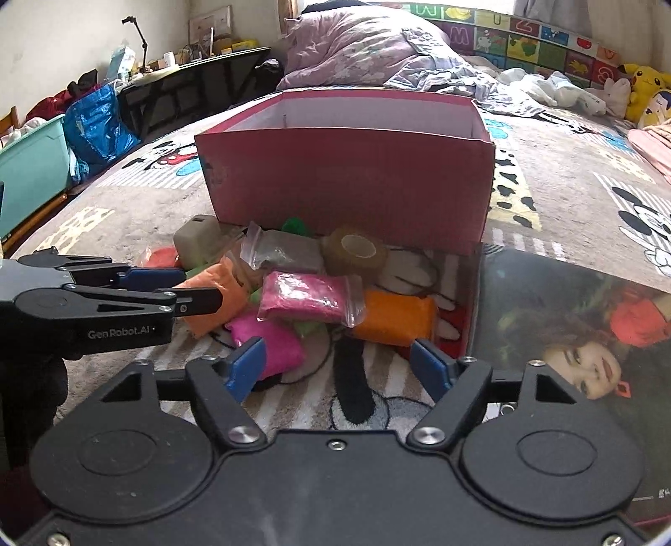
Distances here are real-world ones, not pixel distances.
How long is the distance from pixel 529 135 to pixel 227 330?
0.693 meters

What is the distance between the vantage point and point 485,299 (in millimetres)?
189

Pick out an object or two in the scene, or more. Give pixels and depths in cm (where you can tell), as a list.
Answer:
- tape roll [357,252]: 23.6 cm
- dark book [579,336]: 15.7 cm
- pink bag [310,296]: 19.5 cm
- teal bin [29,168]

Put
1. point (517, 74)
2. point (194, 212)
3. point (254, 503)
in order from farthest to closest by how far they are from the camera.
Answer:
point (517, 74) > point (194, 212) > point (254, 503)

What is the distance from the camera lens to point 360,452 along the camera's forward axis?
0.171 feet

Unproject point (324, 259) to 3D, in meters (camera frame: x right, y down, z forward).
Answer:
(-0.009, -0.009, 0.234)

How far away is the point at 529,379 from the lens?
73 mm

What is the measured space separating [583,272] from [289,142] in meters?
0.266

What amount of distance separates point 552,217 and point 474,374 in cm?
33.0

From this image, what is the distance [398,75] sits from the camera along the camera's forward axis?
93.8cm

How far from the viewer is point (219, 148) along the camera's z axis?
26.9cm

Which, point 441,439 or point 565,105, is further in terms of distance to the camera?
point 565,105

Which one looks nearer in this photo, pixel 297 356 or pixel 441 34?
pixel 297 356

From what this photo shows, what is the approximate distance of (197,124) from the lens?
0.783 metres

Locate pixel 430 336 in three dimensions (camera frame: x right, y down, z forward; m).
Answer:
(0.061, 0.042, 0.196)

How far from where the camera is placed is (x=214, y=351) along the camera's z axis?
208 millimetres

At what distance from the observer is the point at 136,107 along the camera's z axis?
46.00 inches

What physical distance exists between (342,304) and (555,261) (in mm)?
175
